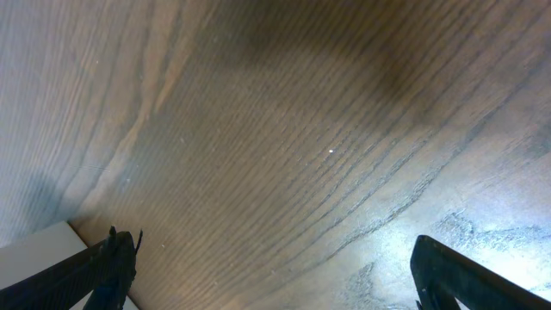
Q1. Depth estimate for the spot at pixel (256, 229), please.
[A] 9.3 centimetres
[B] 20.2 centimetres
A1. B

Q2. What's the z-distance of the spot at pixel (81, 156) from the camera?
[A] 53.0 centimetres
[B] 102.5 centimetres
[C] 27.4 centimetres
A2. C

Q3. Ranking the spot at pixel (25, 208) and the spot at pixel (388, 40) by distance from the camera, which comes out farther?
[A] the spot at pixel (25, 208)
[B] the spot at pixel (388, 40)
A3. A

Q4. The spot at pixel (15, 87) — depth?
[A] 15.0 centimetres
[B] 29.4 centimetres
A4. B

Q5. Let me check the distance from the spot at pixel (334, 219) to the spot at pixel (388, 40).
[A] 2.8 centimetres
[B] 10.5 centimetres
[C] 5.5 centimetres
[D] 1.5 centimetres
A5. B

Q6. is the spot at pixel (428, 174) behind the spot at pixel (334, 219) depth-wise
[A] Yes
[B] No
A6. B

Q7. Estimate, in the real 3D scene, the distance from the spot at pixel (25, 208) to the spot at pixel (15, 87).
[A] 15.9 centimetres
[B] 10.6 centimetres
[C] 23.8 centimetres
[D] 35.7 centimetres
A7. A

